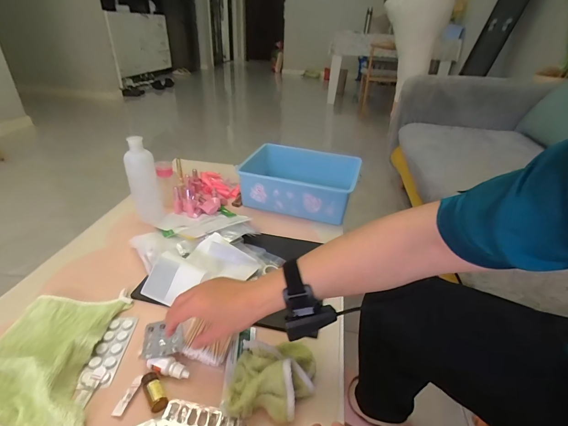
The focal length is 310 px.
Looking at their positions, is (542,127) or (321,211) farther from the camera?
(542,127)

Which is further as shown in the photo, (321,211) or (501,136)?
(501,136)

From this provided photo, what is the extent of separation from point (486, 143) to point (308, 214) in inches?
38.66

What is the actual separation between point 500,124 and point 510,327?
4.358ft

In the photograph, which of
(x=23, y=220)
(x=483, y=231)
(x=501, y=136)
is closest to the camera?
(x=483, y=231)

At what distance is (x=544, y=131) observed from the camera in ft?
4.47

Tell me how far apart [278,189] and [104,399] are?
539 mm

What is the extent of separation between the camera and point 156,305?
1.801 ft

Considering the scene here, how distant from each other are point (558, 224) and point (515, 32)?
2.02m

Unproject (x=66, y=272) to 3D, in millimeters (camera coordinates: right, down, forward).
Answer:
(-449, 122, 642)

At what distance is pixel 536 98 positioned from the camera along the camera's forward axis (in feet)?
4.46

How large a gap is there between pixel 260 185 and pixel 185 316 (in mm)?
456

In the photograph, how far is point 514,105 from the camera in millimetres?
1380

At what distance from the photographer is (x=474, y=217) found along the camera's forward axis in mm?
290

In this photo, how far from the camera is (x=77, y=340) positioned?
45.1 cm

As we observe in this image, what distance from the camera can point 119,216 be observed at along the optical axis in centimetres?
79.0

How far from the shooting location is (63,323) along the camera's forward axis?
0.51 m

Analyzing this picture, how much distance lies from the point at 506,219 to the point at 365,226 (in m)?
0.14

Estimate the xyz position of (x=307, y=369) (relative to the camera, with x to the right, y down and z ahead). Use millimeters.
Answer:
(34, 228, 454)

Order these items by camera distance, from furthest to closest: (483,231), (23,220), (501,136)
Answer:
1. (23,220)
2. (501,136)
3. (483,231)

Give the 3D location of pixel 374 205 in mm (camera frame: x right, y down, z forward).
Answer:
(509, -45, 1741)

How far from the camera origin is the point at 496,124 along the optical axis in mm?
1412

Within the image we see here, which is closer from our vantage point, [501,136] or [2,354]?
[2,354]
